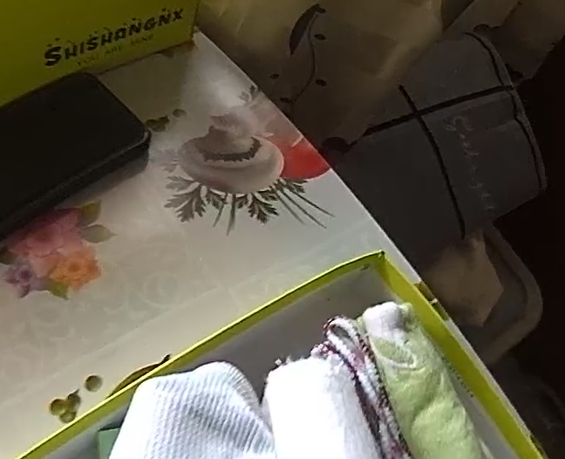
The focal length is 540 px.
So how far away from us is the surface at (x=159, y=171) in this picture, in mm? Close to 284 millimeters.
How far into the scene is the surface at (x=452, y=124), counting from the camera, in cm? About 59.8 centimeters.
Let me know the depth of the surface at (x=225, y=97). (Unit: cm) It's about 32.9 centimeters away.
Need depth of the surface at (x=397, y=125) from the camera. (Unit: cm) The camera is 57.0 centimeters from the surface at (x=397, y=125).
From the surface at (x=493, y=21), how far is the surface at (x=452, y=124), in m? Looks like 0.214 meters.
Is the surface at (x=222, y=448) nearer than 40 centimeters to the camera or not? yes
